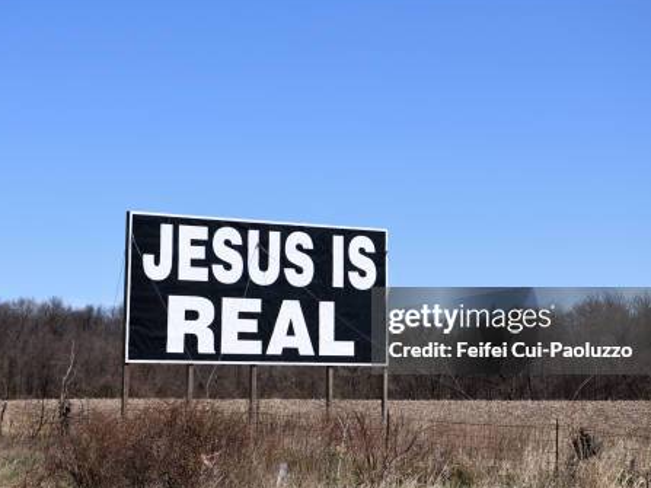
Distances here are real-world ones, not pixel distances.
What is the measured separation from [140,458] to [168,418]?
67cm

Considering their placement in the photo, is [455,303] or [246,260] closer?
[246,260]

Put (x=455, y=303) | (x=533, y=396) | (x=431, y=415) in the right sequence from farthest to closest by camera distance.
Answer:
(x=533, y=396) → (x=431, y=415) → (x=455, y=303)

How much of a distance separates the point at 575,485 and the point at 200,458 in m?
5.07

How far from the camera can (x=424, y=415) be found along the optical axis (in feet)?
113

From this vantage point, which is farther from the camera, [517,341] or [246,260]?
[517,341]

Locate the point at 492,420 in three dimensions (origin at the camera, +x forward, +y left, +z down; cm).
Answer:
(3765, -612, 644)

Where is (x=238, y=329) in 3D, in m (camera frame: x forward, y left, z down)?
(21.79, 1.87, 1.84)

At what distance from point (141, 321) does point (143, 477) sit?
705 cm

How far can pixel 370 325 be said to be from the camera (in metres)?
23.3

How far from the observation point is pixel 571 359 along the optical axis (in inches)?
1134

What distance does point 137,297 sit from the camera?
2077 cm

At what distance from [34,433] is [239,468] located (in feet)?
29.7

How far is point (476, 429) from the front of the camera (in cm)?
2290

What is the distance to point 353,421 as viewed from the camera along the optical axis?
1736 cm

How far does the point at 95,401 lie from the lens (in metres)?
40.0

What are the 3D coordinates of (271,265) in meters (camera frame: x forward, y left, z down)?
(22.28, 1.18, 0.48)

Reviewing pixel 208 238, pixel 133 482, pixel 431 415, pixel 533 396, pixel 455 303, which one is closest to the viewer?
pixel 133 482

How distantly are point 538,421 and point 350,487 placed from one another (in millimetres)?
25187

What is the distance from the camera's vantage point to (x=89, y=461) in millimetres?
14481

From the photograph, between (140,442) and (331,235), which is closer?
(140,442)

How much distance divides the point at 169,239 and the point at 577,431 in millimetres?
8879

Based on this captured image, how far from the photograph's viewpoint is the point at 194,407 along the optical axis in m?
14.9
